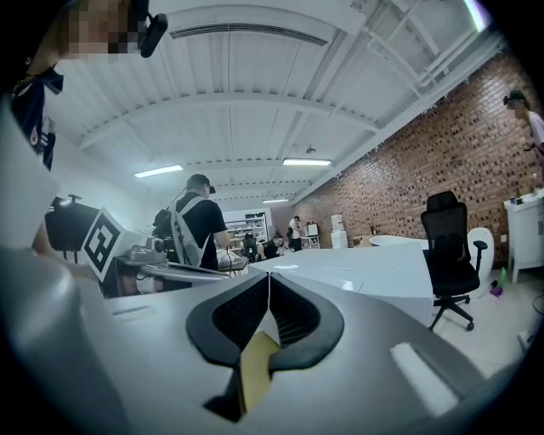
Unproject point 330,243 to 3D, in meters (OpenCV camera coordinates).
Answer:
(1.877, 0.938, 3.963)

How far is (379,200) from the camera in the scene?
2.221 meters

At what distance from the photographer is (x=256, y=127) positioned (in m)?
2.023

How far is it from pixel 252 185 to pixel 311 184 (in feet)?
6.826

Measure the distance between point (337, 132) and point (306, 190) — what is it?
8.051ft

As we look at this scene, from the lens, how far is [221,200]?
175.07 inches

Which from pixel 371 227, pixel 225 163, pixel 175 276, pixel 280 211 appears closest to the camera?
pixel 175 276

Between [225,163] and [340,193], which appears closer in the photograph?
[225,163]

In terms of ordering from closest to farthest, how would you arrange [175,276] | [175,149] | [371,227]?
[175,276] → [175,149] → [371,227]

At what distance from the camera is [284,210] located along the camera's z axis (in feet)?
15.668

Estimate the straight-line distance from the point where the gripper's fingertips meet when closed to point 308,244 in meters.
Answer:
4.813

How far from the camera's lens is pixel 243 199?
4577 mm

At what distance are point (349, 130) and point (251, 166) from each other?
240.3cm

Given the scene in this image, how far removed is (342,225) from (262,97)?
3328 mm

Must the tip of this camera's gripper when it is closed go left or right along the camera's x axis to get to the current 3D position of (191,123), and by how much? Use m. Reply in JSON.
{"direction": "left", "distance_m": 1.305}

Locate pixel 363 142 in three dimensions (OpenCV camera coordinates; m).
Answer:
(2.049, -1.650, 2.333)

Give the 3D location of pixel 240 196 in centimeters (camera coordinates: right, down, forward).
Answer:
(-116.6, -66.4, 456.9)

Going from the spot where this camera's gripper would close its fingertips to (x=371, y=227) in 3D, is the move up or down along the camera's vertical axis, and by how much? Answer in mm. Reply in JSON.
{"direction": "down", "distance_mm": 224}

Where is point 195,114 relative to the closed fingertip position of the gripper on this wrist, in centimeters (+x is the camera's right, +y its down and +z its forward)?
(-115.2, -156.9, 135.9)

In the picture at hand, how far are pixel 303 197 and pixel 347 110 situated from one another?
11.125ft

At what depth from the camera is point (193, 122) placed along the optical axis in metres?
1.606

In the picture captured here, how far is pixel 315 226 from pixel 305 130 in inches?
128.08

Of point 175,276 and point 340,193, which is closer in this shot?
point 175,276

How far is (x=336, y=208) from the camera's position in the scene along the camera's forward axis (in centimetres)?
359.0

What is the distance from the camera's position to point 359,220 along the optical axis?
2784mm

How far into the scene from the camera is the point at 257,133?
2.173 meters

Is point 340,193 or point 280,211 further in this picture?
point 280,211
